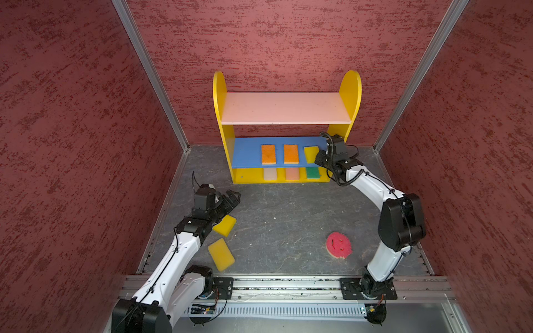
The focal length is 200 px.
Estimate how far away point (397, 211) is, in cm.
48.5
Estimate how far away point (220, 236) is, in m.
0.876
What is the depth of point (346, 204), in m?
0.991
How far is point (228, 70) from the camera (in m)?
0.904
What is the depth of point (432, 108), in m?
0.859
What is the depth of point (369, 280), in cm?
65.9
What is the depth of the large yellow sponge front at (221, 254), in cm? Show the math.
Actual size ≈ 12.0 cm
Edges: (214, 240), (228, 267)
Size in the image = √((228 - 214)² + (267 - 240)²) = 30 px
Distance from the camera = focal length · actual size / size in the image = 200 · 12.0 / 30 = 80.0 cm
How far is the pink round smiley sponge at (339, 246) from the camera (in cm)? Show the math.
Actual size ≈ 10.4 cm
Edges: (330, 254), (348, 237)
Size in the image = √((348 - 330)² + (254 - 237)²) = 25 px
Distance from the camera = focal length · actual size / size in the image = 200 · 10.4 / 25 = 83.2 cm
